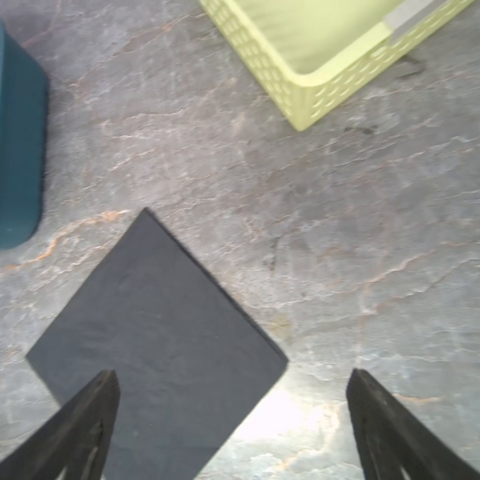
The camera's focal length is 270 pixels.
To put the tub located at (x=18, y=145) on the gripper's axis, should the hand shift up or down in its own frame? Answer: The gripper should go up.
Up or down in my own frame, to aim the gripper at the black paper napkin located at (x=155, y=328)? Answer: Move down.
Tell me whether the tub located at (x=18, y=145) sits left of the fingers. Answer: yes
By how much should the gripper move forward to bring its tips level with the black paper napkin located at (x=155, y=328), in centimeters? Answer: Around 13.2 centimeters forward.
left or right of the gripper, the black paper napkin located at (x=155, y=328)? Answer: Left, judging by the image.
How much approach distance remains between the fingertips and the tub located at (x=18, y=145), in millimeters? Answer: 214 millimeters forward.
